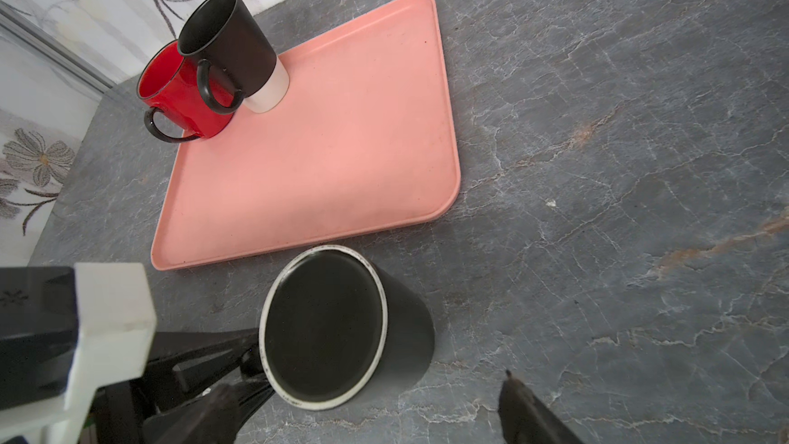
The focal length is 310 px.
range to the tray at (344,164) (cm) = 31.7
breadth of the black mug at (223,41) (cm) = 9.0
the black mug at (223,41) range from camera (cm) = 31.9
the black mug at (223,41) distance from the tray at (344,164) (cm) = 17.4
